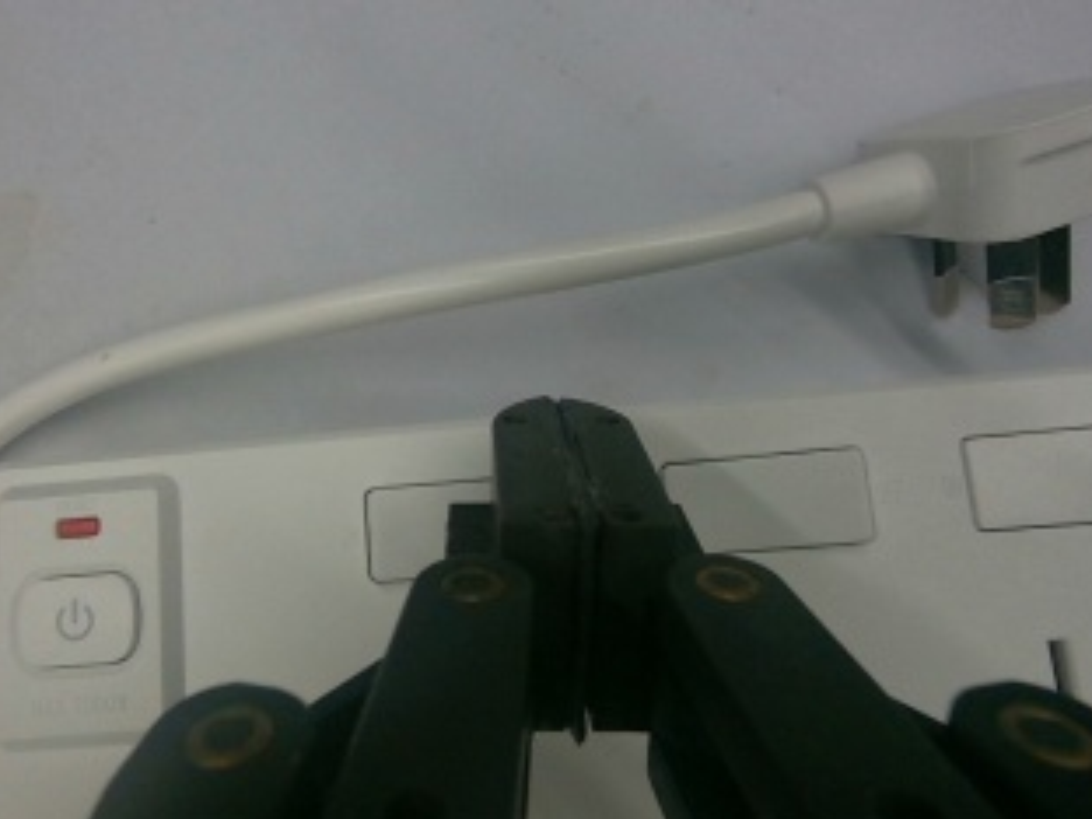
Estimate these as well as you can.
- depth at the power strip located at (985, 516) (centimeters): 10.8
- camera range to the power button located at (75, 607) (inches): 4.4
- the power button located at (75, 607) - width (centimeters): 1.3
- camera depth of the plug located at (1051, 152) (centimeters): 10.4
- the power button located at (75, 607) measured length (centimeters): 1.9
